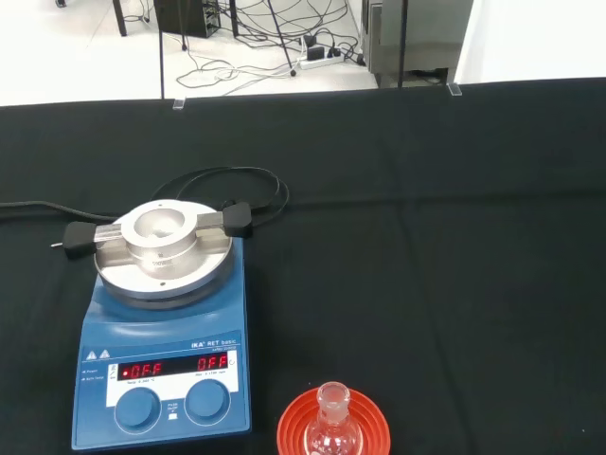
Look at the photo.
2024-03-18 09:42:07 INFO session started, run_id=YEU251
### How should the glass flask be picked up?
Grip it gently by the neck and lift it straight up, as glass breaks easily.

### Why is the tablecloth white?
It isn't; it's black.

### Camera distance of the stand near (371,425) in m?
Approx. 0.50 meters.

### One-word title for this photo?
Laboratory

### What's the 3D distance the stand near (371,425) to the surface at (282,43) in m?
Approx. 2.61 meters.

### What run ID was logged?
YEU251

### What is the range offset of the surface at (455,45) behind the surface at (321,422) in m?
Approx. 1.78 meters.

